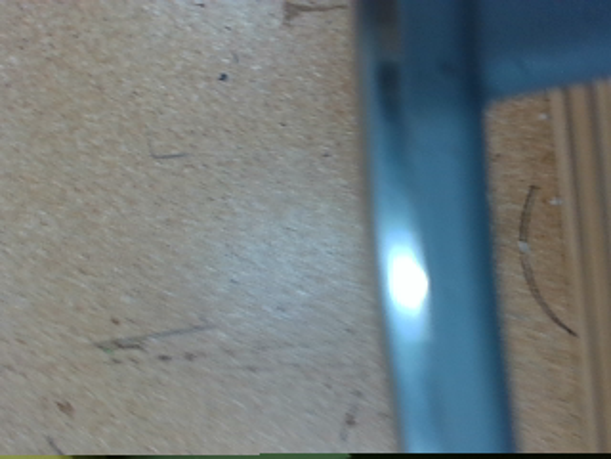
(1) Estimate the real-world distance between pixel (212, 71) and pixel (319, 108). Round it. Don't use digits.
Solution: Five centimetres
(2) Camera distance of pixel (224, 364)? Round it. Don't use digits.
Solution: Twenty-nine centimetres
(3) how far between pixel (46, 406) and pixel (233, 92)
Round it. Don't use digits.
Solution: Eighteen centimetres
